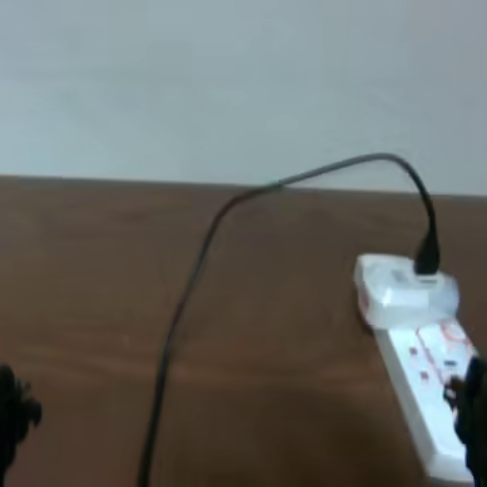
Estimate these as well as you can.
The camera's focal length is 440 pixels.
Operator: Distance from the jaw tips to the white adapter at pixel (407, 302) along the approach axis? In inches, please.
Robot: ~7.9 in
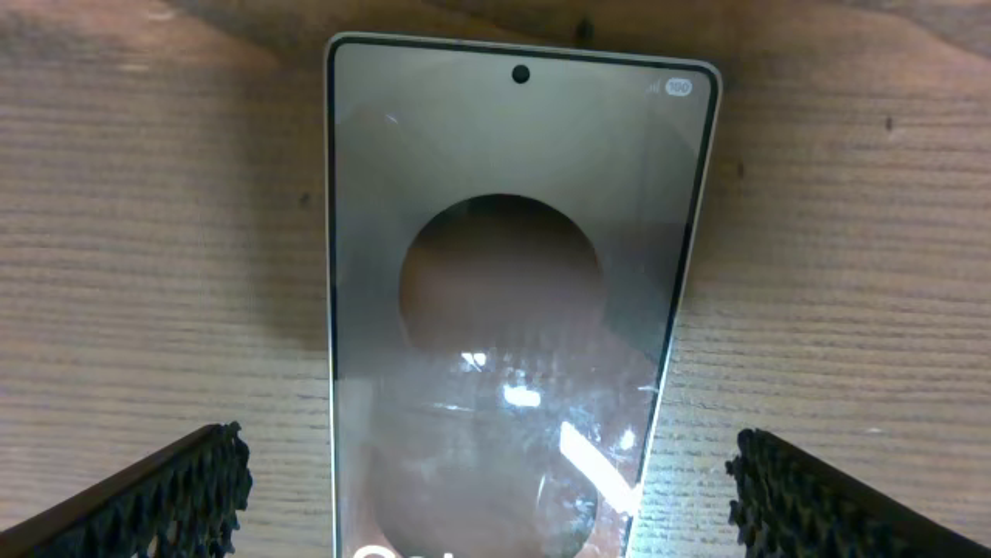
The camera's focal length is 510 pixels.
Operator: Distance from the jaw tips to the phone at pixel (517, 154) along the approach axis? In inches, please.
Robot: ~1.3 in
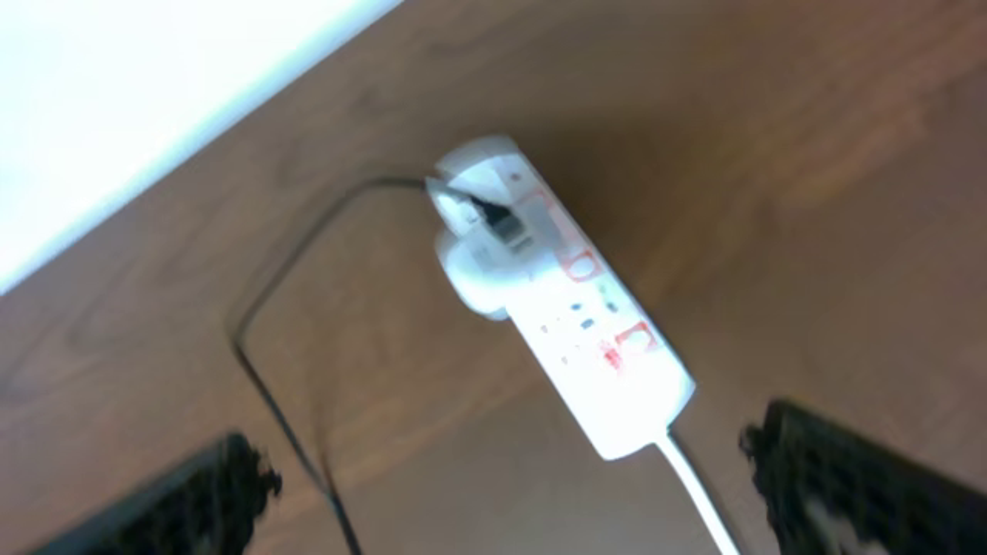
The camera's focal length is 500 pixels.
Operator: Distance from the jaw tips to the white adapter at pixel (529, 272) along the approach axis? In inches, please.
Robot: ~7.1 in
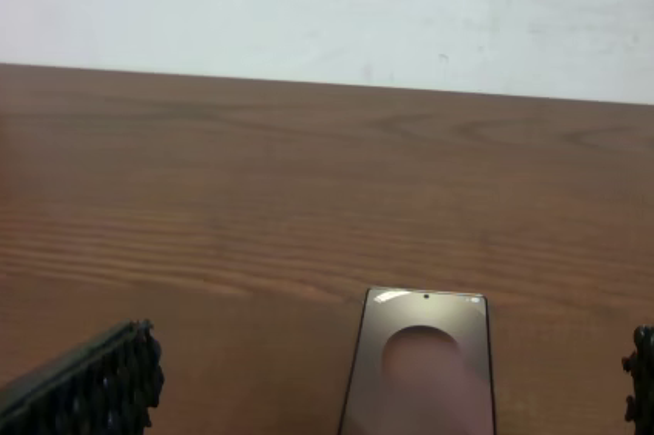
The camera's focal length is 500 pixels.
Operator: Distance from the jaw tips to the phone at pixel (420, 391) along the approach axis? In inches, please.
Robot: ~4.7 in
